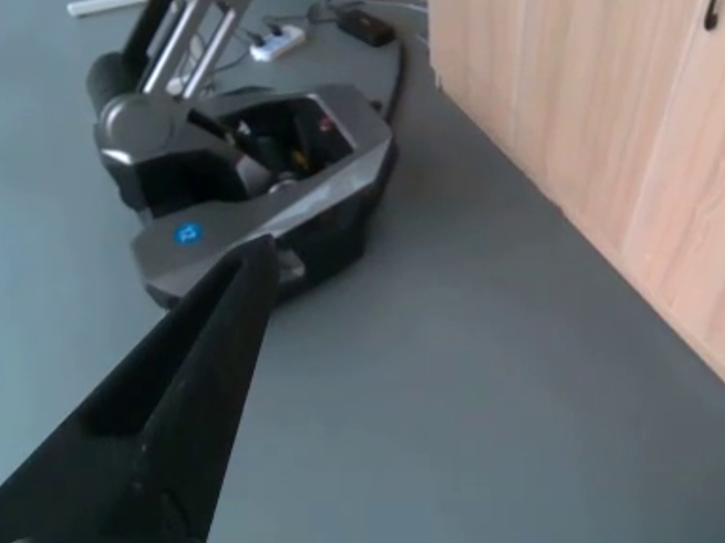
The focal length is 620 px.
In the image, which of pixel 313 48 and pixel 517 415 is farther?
pixel 313 48

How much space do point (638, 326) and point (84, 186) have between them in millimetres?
1222

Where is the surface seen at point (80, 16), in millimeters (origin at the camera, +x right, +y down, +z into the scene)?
(-803, -745, 1978)

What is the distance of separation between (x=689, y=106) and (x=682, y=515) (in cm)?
61.0

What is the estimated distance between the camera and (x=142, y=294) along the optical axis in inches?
49.90

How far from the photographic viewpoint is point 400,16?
1.731 meters

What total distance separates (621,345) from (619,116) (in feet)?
1.303

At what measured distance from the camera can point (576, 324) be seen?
1.092 metres

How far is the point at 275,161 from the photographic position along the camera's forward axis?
123.1 cm

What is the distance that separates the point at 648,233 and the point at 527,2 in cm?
46.6

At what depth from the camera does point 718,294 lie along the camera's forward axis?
92.5 centimetres

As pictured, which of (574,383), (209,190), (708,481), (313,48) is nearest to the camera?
(708,481)

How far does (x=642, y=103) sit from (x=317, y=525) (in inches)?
32.04

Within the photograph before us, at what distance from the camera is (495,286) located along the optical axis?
1.165 meters

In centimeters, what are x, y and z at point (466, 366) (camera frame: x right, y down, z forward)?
(18.6, 16.4, 107.2)

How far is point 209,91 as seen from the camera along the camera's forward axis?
162.5cm

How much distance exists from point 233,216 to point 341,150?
23.5cm

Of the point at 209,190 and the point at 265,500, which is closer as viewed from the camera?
the point at 265,500

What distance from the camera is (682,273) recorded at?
0.980 m

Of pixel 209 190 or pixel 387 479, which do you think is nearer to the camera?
pixel 387 479

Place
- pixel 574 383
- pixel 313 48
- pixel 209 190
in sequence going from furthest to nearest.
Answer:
pixel 313 48 → pixel 209 190 → pixel 574 383

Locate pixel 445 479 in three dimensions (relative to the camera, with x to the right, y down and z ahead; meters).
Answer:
(0.133, 0.322, 0.959)

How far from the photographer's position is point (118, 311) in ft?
4.106
